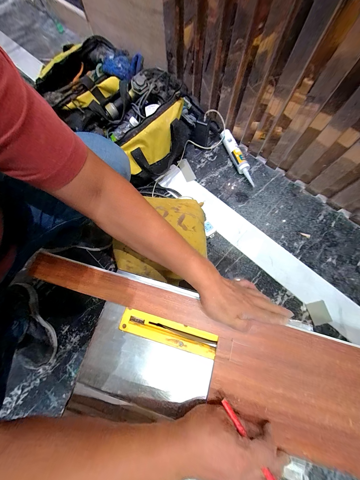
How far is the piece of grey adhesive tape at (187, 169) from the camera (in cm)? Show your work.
Edges: (181, 160), (192, 181)
Actual span ≈ 10.7 cm
Span in pixels = sqrt((192 - 181)^2 + (181 - 160)^2) = 24 px
Focal length ≈ 170 px
Depth = focal length * actual span / span in pixels = 170 * 10.7 / 24 = 75.8 cm
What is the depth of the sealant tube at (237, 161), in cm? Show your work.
Edges: (222, 131), (254, 187)
Actual span ≈ 28.9 cm
Span in pixels = sqrt((254 - 222)^2 + (187 - 131)^2) = 64 px
Depth = focal length * actual span / span in pixels = 170 * 28.9 / 64 = 76.8 cm
